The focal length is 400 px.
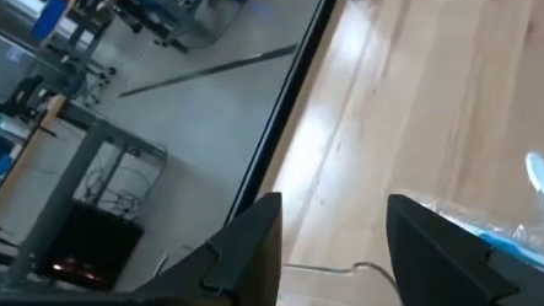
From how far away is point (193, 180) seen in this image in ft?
9.10

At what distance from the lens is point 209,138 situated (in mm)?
2890

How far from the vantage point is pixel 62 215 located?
104.51 inches

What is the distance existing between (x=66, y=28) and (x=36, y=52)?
34.2cm

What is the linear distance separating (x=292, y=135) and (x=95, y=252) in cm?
262.8

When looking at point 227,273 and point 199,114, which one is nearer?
point 227,273

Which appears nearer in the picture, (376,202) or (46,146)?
(376,202)

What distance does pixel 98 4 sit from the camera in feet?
11.98

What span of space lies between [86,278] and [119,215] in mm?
452

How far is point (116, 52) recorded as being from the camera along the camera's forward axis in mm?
4253

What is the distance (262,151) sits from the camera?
1.651 feet

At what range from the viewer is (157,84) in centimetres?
449.0

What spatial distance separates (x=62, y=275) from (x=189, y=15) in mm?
2284

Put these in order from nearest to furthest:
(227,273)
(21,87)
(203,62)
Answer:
(227,273) < (21,87) < (203,62)

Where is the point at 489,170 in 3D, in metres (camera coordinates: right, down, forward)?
(0.162, 0.013, 0.285)

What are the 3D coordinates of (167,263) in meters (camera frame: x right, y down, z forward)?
(-0.634, 0.676, 2.475)

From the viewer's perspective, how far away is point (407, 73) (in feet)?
1.31

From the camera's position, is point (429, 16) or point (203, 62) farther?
point (203, 62)

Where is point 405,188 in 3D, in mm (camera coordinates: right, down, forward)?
(115, 30, 334)

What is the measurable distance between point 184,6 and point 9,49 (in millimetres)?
1543

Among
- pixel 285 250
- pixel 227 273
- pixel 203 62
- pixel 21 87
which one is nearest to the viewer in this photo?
pixel 227 273

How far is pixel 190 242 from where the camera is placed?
2.39 m

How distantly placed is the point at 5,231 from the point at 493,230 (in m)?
3.38
